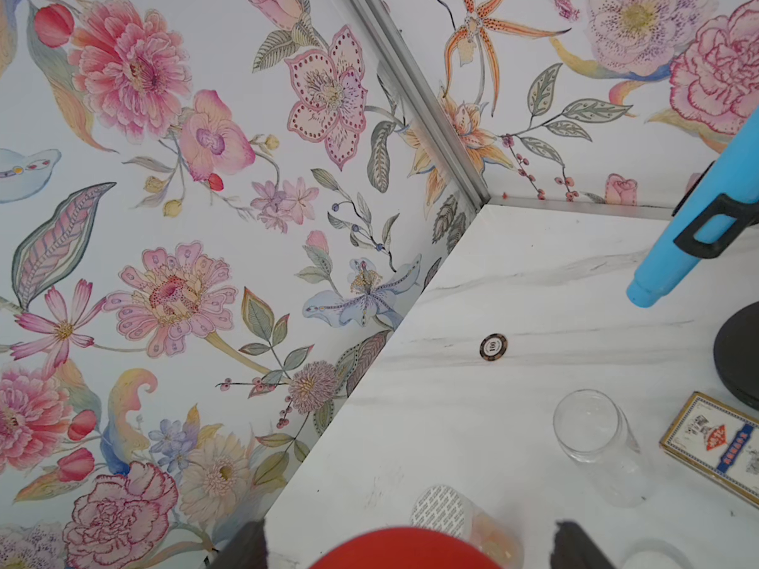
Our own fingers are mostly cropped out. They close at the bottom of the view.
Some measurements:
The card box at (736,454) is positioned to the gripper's right.
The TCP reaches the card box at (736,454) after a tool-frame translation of 26.7 cm to the right, 16.3 cm down and 20.3 cm forward.
